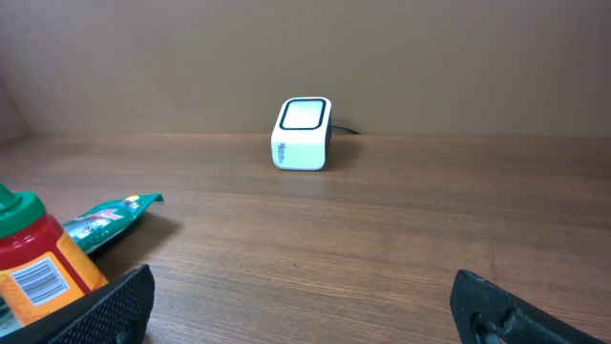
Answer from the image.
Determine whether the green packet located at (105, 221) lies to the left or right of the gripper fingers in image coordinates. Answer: Left
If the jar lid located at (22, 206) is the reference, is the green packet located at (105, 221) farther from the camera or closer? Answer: Farther
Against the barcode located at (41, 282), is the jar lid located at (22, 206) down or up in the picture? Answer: Up
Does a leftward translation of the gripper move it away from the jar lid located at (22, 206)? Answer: No
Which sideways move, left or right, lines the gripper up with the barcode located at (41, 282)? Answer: Left
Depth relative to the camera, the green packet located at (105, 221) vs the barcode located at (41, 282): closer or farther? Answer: Farther
